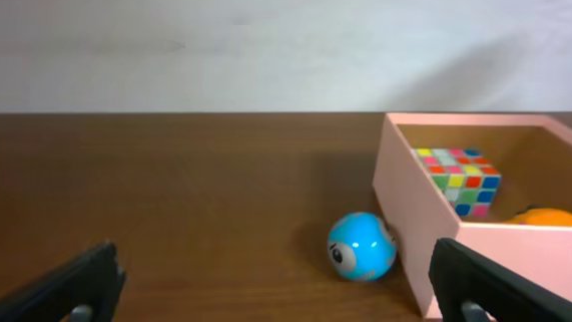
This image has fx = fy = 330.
**Question:** 0.13 m forward along the gripper axis — would that still leave it short of the multicoloured puzzle cube?
**Answer:** yep

**Question:** Could you tell me how far to the left or right the blue ball is from the fingers (m)? A rough figure will do.
**Answer:** right 0.07 m

**Question:** Still short of the blue ball after the jaws advance 0.067 m straight ahead?
**Answer:** yep

**Question:** hmm, the multicoloured puzzle cube... left of my hand or right?
**Answer:** right

